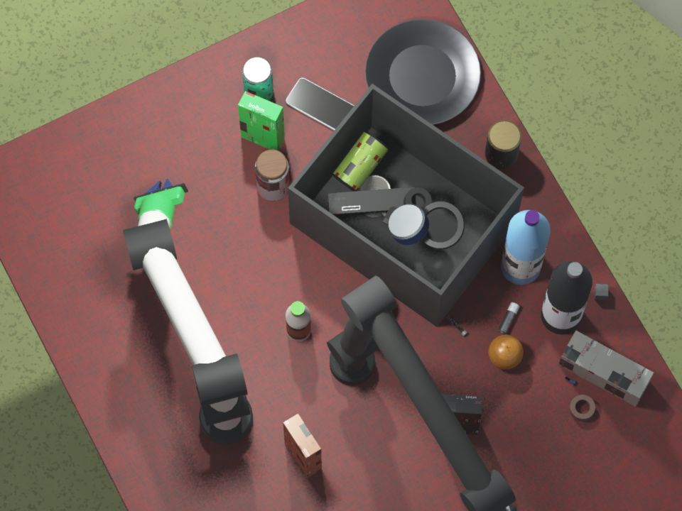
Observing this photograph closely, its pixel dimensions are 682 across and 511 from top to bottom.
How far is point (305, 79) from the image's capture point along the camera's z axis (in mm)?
5199

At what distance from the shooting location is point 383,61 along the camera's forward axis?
17.101ft

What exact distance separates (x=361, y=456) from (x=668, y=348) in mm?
1318

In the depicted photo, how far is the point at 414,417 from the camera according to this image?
194.83 inches

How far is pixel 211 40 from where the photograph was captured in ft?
20.448

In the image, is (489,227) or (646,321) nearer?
(489,227)

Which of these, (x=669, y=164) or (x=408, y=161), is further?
(x=669, y=164)

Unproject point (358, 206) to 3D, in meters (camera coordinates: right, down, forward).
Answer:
(0.038, -0.107, 4.986)

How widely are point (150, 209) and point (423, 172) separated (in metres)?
0.656

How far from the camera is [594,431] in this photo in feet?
16.207

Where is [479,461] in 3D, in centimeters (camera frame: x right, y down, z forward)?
(27.0, 40.1, 449.3)

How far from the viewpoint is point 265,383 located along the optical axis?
16.315ft

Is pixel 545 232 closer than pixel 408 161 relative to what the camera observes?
Yes

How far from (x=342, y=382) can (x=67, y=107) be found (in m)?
1.559

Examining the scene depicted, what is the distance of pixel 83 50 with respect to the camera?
6.222 metres

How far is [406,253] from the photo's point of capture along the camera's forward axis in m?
5.068

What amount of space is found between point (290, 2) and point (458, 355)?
1612 mm

